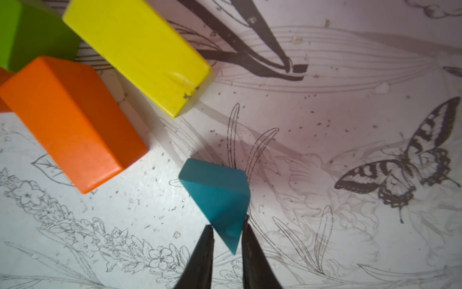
How far do I need to slide sideways to line up with the orange block located at (56, 94)? (in mm) Format: JSON Positive means right. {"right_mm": -82}
How far away does the yellow block located at (122, 27) sit from the point where this was shot? (in mm) Format: JSON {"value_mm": 71}
how far should the hand go to the side and up or down to be in front of the yellow block located at (122, 27)
(in mm) Format: JSON Count right and up as positive. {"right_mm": -46, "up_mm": 98}
What's the distance between the gripper's fingertips and the green block located at (36, 34)? (in mm) Format: JSON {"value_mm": 136}
